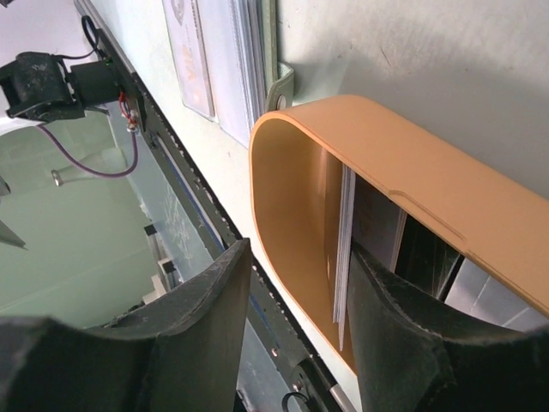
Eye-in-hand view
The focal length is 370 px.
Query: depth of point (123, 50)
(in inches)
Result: approximately 21.4 inches
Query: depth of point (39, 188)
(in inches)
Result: approximately 55.7 inches
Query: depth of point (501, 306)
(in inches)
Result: approximately 4.4 inches
